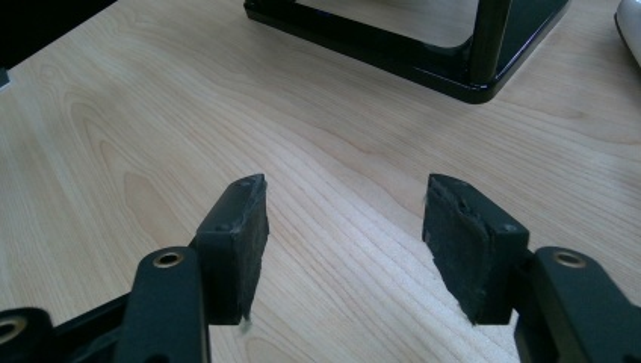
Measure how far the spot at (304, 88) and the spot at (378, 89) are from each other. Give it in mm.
61 millimeters.
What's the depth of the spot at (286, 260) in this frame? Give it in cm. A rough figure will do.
19 centimeters.
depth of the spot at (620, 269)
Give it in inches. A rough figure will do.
6 inches.
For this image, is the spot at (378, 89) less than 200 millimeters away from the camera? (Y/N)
N.
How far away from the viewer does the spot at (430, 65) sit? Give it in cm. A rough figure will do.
23 centimeters.
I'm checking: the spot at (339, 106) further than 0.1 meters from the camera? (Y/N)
Y.
